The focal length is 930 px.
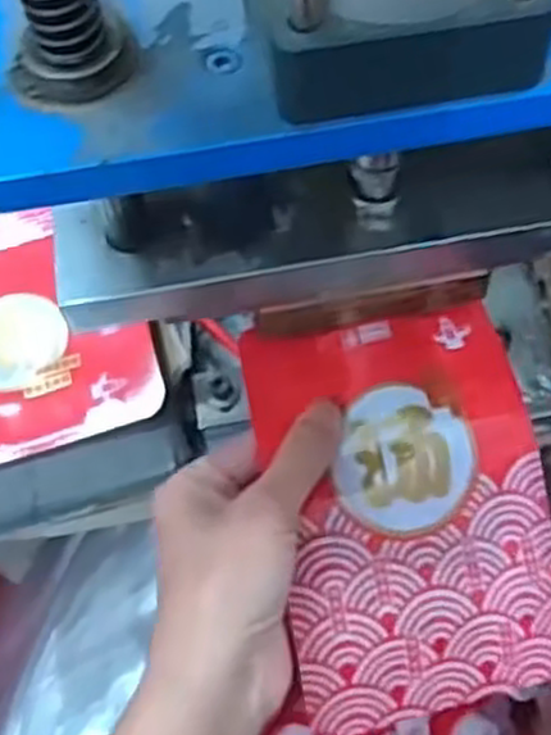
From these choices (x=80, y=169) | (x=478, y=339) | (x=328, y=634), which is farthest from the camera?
(x=478, y=339)

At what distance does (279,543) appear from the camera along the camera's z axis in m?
0.34

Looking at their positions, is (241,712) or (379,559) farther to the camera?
(379,559)

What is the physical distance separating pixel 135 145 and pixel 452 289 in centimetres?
18.8

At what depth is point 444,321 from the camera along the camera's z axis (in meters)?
0.42

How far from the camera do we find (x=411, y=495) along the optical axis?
383 millimetres

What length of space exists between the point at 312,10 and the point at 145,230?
0.13m

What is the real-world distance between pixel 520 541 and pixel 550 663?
0.170 feet

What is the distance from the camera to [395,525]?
0.38m

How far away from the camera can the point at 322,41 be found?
0.23m

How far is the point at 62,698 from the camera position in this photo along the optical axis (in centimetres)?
53.1

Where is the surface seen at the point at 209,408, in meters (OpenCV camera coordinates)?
(-0.032, 0.019, 0.459)

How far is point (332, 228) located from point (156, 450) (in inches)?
5.81

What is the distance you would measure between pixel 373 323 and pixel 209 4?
17.8cm

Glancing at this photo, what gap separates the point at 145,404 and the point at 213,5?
0.21 meters

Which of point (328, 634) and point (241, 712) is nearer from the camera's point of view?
point (241, 712)

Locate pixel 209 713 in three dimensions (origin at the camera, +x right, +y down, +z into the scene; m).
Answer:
(-0.021, 0.112, 0.319)

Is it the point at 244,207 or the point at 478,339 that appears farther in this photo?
the point at 478,339

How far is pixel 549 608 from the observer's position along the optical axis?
1.304ft

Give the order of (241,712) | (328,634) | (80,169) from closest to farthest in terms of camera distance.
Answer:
(80,169) → (241,712) → (328,634)

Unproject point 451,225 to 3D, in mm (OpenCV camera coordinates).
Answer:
(64, -52, 333)

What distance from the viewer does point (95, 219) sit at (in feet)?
1.11

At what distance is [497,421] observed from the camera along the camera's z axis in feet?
1.30
